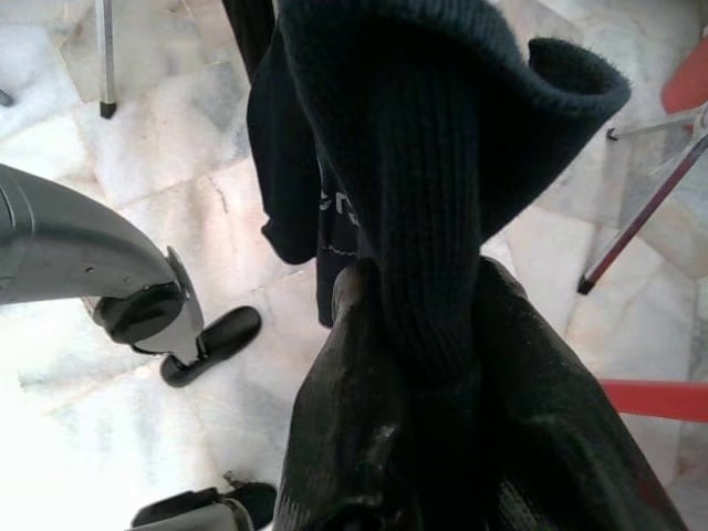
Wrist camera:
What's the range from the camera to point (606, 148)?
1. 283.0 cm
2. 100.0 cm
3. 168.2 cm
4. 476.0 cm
2. 100.0 cm
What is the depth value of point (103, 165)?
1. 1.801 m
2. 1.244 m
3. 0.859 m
3. 0.859 m
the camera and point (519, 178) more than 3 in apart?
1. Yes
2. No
2. No
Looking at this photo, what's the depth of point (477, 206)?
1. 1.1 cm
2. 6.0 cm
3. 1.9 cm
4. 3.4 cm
2. 6.0 cm
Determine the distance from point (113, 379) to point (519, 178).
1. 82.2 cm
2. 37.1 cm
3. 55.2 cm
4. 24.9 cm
1. 82.2 cm
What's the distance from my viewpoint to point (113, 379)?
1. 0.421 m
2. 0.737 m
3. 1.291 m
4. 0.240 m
2. 0.737 m
